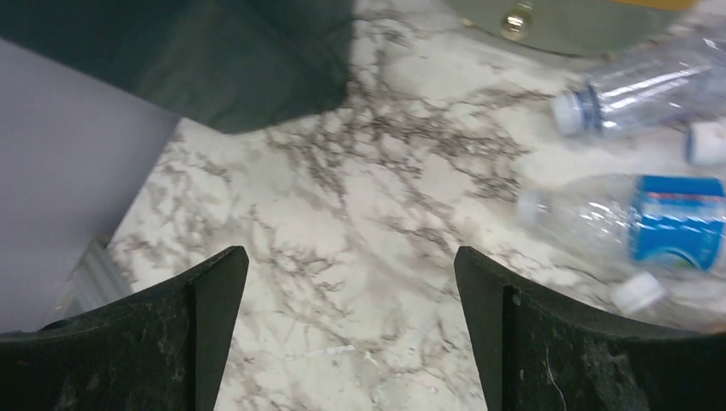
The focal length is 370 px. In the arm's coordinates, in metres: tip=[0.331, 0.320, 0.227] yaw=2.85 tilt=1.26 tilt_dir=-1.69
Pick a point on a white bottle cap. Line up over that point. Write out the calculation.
White bottle cap: at (633, 294)
Going straight down, the gripper lands at: (470, 299)
Error right in the picture ≈ 0.114 m
Error up in the picture ≈ -0.009 m
Picture right, in the arm's axes = (cos(yaw), sin(yaw)) = (cos(2.85), sin(2.85)) = (-0.958, 0.287)
Picture up, in the arm's axes = (-sin(yaw), cos(yaw)) = (-0.287, -0.958)
Move = error right · picture right + error up · picture up = 0.114 · (-0.958, 0.287) + (-0.009) · (-0.287, -0.958) = (-0.107, 0.041) m
New position = tip + move = (0.331, 0.320) + (-0.107, 0.041) = (0.224, 0.361) m
Distance to move = √((-0.107)² + 0.041²) = 0.115 m
Lined up already (within 0.02 m)? 0.115 ≥ 0.02, so no
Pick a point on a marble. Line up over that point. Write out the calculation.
Marble: at (351, 192)
Going straight down, the gripper lands at: (470, 299)
Error right in the picture ≈ -0.116 m
Error up in the picture ≈ 0.124 m
Picture right, in the arm's axes = (cos(yaw), sin(yaw)) = (cos(2.85), sin(2.85)) = (-0.958, 0.287)
Picture up, in the arm's axes = (-sin(yaw), cos(yaw)) = (-0.287, -0.958)
Move = error right · picture right + error up · picture up = -0.116 · (-0.958, 0.287) + 0.124 · (-0.287, -0.958) = (0.076, -0.152) m
New position = tip + move = (0.331, 0.320) + (0.076, -0.152) = (0.407, 0.168) m
Distance to move = √(0.076² + (-0.152)²) = 0.170 m
Lined up already (within 0.02 m)? 0.170 ≥ 0.02, so no
